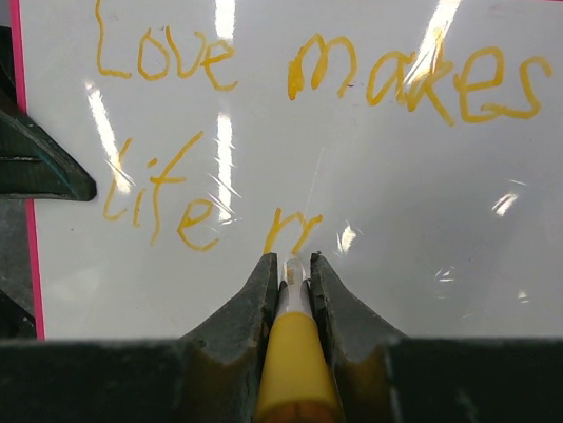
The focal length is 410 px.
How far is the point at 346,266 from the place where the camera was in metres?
0.21

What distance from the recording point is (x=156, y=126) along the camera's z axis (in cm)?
23.0

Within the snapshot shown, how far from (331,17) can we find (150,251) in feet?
0.54

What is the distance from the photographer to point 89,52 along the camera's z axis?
23.2 cm

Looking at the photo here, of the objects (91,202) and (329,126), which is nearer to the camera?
(329,126)

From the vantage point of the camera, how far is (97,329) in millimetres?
281

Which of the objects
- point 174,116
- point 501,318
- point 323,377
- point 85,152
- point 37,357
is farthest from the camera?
point 85,152

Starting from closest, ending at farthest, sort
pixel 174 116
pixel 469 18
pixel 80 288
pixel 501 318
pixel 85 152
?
pixel 469 18
pixel 501 318
pixel 174 116
pixel 85 152
pixel 80 288

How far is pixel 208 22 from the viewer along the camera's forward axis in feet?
0.68

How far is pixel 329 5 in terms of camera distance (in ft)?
0.61

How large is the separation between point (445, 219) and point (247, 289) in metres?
0.12

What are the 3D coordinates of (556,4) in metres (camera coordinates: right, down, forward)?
(0.108, -0.081, 0.157)

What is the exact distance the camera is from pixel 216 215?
9.10 inches

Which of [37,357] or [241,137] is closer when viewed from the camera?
[37,357]

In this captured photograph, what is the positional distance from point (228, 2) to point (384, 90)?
3.41 inches

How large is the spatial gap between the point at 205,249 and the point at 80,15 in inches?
5.68

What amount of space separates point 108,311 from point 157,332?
3.8cm

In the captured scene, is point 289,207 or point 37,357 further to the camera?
point 289,207

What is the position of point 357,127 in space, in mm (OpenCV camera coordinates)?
(36, -40, 194)

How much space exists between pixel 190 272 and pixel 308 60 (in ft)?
0.45

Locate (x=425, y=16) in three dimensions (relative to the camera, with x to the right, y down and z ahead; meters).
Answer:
(0.062, -0.083, 0.173)

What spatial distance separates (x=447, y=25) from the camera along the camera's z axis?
0.17m

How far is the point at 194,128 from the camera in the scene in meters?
0.22
